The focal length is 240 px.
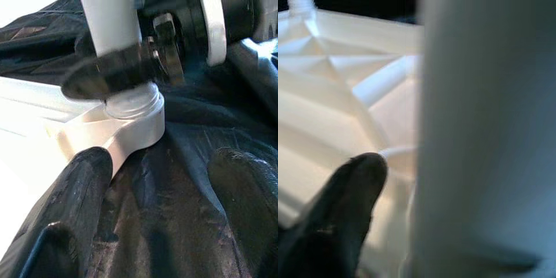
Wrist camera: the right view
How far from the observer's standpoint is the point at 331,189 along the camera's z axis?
0.070 m

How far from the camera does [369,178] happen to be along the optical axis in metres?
0.087

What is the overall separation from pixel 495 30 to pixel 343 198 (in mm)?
60

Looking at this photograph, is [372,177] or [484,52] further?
[372,177]

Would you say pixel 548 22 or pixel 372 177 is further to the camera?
pixel 372 177

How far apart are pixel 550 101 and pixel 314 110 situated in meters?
0.226

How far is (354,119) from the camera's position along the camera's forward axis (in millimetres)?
219

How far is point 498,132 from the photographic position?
1.85 inches

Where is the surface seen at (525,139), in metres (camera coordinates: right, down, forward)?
(0.024, 0.000, 0.051)

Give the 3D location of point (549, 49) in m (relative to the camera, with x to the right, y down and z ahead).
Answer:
(0.024, -0.016, 0.040)

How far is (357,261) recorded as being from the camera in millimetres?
69

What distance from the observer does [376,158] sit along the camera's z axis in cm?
9.9

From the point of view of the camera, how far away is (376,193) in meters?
0.091

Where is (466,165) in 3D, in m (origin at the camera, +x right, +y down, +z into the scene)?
(0.011, 0.006, 0.052)

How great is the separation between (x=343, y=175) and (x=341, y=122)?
0.149 m

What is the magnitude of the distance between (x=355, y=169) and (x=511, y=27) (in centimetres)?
6.4

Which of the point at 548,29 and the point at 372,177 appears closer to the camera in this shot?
the point at 548,29

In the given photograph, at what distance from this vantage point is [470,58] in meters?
0.058

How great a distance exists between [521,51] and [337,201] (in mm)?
58

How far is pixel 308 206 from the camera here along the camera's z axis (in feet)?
0.215

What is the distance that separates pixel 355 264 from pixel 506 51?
0.217 feet
